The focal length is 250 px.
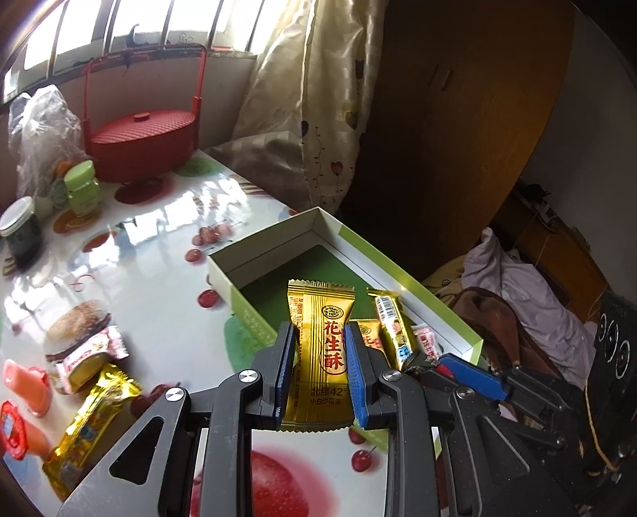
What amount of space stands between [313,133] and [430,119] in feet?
1.43

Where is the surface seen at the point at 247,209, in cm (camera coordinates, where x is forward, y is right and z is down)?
(30.7, -9.0, -7.5)

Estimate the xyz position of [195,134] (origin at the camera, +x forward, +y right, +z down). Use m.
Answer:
(0.379, -0.232, -0.256)

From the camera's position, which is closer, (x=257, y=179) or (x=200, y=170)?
(x=200, y=170)

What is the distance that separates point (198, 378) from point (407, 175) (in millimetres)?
889

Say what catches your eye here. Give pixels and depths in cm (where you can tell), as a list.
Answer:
- gold bar [91, 421]
- plastic bag [40, 127]
- green-rimmed box [274, 254]: 26.1 cm
- red basket [139, 143]: 26.1 cm
- pink packet [89, 354]
- gold peanut candy packet [320, 338]: 11.3 cm

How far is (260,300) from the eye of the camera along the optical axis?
218mm

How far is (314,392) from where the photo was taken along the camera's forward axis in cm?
9.7

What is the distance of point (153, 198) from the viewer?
10.93 inches

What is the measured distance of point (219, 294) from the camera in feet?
0.69

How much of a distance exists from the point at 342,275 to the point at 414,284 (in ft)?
0.26

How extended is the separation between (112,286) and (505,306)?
1015mm

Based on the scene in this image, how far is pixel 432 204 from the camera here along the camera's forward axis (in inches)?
32.21

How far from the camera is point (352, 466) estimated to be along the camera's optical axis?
13.7 centimetres

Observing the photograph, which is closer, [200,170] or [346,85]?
[200,170]

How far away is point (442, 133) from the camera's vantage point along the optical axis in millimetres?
663

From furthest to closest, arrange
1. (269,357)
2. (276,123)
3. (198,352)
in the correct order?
(276,123) > (198,352) > (269,357)

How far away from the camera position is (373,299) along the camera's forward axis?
0.24 metres
